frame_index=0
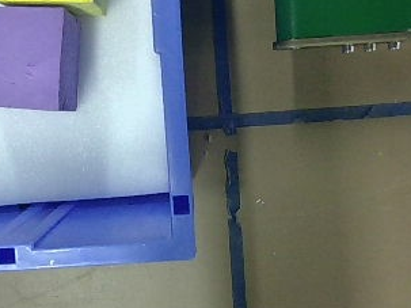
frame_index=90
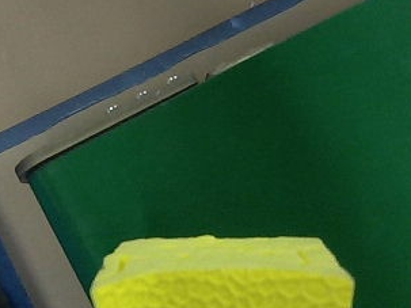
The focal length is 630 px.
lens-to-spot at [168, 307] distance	5.5 inches
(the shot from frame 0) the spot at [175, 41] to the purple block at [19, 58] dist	4.1 inches
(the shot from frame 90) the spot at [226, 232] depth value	9.6 inches
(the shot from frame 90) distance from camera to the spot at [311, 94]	10.3 inches
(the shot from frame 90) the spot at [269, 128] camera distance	10.1 inches
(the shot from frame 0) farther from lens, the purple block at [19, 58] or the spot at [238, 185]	The spot at [238, 185]
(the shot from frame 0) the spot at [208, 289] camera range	18.8 inches
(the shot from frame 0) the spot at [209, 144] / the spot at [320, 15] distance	5.1 inches
